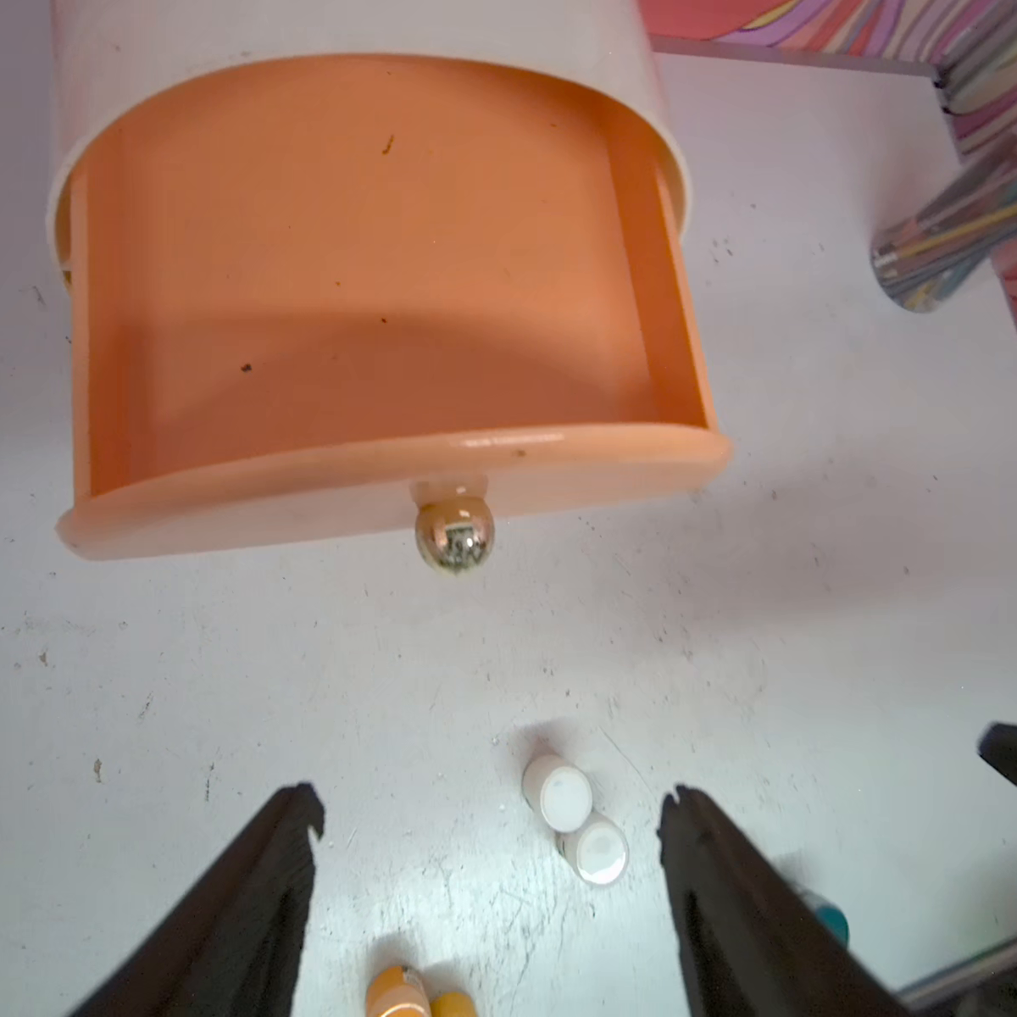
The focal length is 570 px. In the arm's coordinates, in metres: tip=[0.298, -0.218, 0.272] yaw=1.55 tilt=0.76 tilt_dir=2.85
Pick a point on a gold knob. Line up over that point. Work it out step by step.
Gold knob: at (453, 537)
Where the gripper would land: (380, 702)
Error right in the image ≈ 0.001 m
Error up in the image ≈ 0.052 m
Image right, in the arm's axes = (cos(yaw), sin(yaw)) = (cos(1.55), sin(1.55)) = (0.021, 1.000)
Image up, in the arm's axes = (-sin(yaw), cos(yaw)) = (-1.000, 0.021)
Move = error right × image right + error up × image up = 0.001 × (0.021, 1.000) + 0.052 × (-1.000, 0.021) = (-0.052, 0.002) m
New position = tip + move = (0.298, -0.218) + (-0.052, 0.002) = (0.246, -0.216) m
Length of the move = √((-0.052)² + 0.002²) = 0.052 m
Lined up already (within 0.02 m)? 0.052 ≥ 0.02, so no
